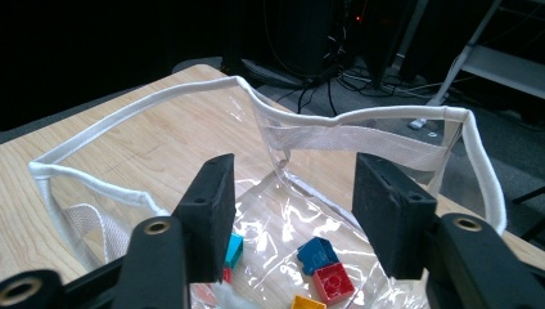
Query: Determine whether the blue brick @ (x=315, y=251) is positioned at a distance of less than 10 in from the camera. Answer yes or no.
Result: No
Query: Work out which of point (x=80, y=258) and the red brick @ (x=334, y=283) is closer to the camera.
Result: Of the two, point (x=80, y=258) and the red brick @ (x=334, y=283), the one nearest the camera is point (x=80, y=258).
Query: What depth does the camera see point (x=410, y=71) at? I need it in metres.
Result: The depth of point (x=410, y=71) is 1.859 m.
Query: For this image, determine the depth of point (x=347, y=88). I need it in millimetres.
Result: Point (x=347, y=88) sits 1784 mm from the camera.
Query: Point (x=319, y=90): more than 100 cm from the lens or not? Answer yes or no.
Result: Yes
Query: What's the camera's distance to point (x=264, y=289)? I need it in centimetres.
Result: The range from the camera to point (x=264, y=289) is 29.3 cm.
